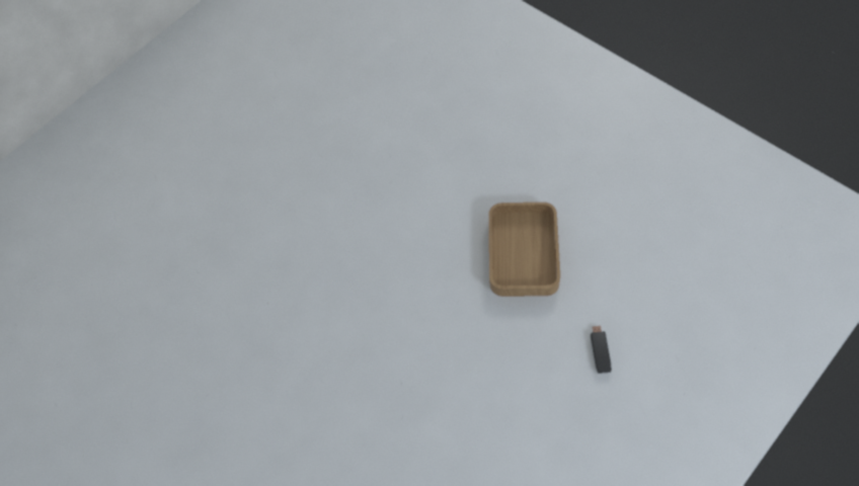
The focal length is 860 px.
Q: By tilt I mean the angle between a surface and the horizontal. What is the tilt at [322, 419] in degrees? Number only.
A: 0
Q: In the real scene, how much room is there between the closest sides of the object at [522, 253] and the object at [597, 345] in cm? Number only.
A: 5
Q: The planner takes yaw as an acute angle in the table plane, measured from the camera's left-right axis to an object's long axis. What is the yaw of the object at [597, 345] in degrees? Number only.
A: 86
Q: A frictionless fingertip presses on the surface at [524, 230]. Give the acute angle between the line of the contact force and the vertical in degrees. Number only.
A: 0
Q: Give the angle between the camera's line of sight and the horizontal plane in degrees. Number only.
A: 61
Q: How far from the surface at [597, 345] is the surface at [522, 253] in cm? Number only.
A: 12
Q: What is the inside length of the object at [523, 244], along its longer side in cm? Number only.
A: 9
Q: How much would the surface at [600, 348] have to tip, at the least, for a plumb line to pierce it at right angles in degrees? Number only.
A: 1
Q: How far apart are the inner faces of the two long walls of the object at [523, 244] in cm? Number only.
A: 6
